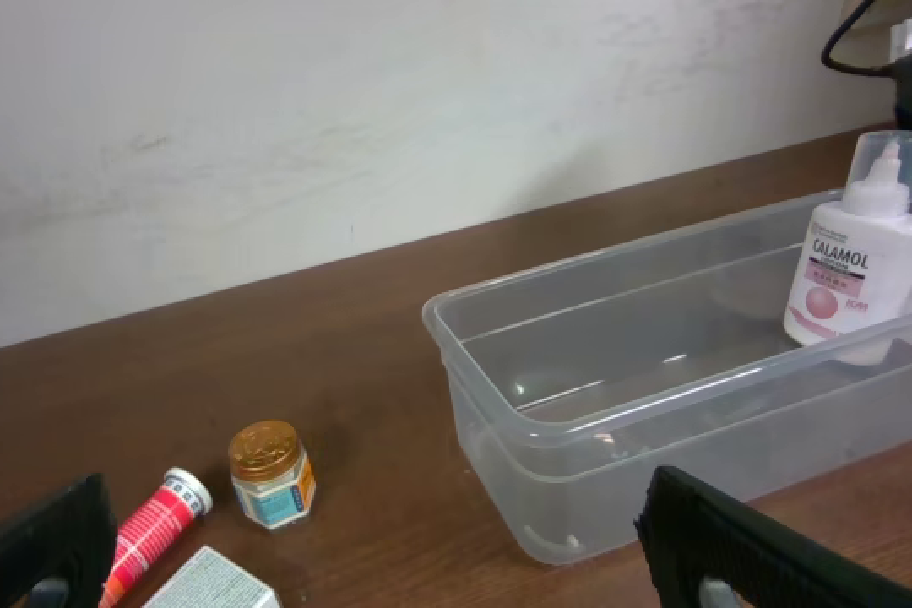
If the gripper must move away from the red tube, should it shift right or left in this view? -> right
Coming at the jar from the side opposite the gripper: is that from the right or left in the image? -> left
If this photo were rotated a quarter turn anticlockwise, which part would the jar end up in, top or bottom? -> bottom
Ignoring the half of the frame that the red tube is in, which half remains to look at, left or right? -> right
From the camera's view, which way, right or left, would the gripper need to slide to meet the white bottle at x=860, y=262? -> right
